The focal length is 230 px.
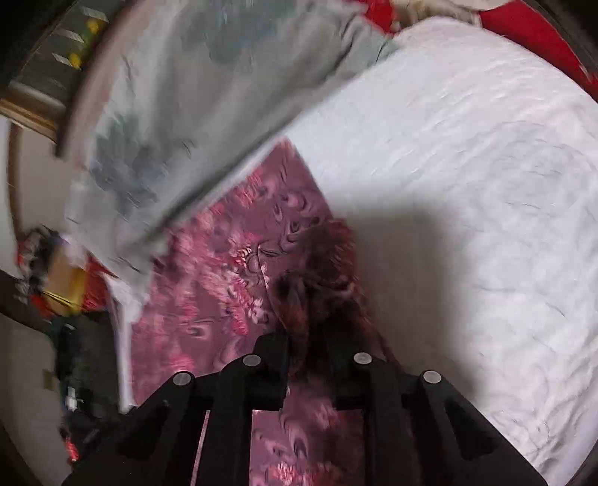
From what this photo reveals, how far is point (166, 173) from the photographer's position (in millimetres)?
248

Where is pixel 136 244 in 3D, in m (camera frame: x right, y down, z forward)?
(-0.290, -0.020, 0.323)

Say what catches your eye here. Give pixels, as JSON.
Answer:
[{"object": "garment", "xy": [224, 280]}]

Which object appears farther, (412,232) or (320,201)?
(320,201)

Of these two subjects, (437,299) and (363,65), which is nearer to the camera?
(437,299)

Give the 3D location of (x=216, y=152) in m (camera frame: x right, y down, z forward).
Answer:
(-0.104, -0.123, 0.241)

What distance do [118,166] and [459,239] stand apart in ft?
1.260

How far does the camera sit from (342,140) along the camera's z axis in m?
0.159

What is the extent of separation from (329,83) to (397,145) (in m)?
0.140

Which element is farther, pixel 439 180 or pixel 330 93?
pixel 330 93

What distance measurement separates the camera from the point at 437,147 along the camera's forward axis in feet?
0.354

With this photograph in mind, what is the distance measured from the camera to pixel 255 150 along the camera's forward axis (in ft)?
0.798

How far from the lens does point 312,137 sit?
0.184 meters

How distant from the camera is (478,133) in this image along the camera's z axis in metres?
0.090

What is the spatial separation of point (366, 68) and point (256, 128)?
141 millimetres

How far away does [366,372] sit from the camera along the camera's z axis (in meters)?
0.071

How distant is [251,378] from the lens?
0.240 feet

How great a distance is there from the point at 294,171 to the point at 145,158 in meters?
0.211
